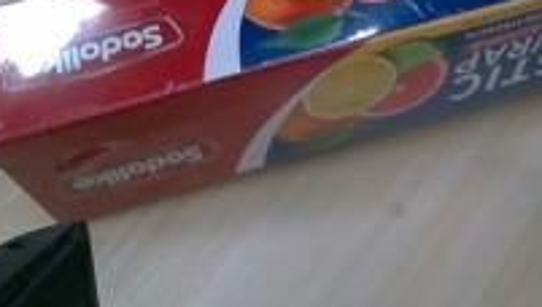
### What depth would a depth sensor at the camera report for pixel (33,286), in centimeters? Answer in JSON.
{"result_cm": 7.4}

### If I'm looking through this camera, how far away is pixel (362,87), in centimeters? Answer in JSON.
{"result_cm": 18.4}

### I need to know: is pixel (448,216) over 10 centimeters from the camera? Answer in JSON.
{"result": true}

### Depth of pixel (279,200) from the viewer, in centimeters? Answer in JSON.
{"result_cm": 21.4}

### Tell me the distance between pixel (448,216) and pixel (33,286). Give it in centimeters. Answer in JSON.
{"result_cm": 16.7}

